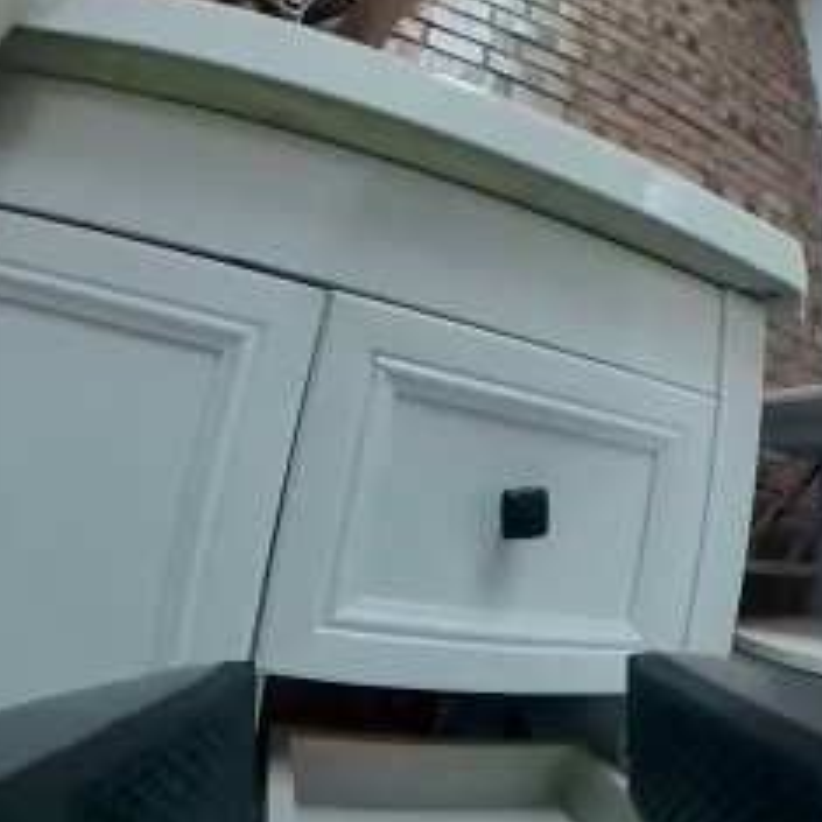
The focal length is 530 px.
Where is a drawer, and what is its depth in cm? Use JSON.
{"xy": [400, 578], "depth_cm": 29.6}
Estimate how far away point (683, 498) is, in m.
0.35
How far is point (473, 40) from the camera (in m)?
0.91
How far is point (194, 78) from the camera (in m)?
0.27
